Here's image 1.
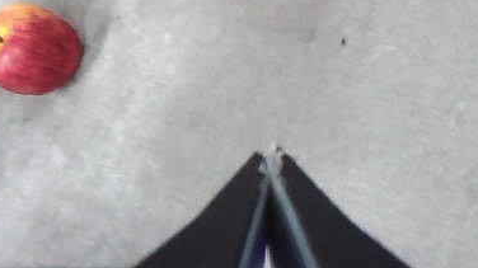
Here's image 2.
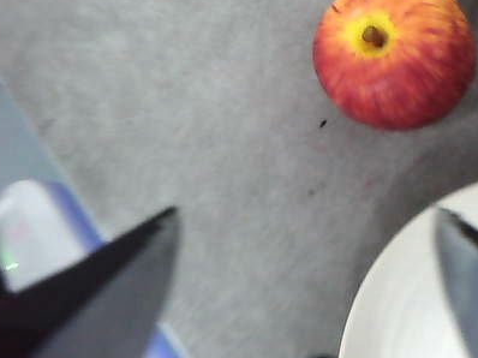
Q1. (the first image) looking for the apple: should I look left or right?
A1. left

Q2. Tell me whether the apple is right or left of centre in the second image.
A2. right

